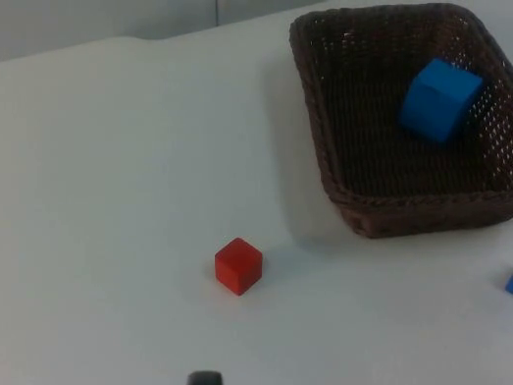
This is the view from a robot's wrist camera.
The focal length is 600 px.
(1) If I drag the small blue cube located at (441, 93) straight away from the red block located at (239, 259), which way does it move in the image, left or right?
a) left
b) right
Solution: b
(2) To guide a person at the camera from the red block located at (239, 259) to the small blue cube located at (441, 93), do I say go right or left?
a) left
b) right
Solution: b
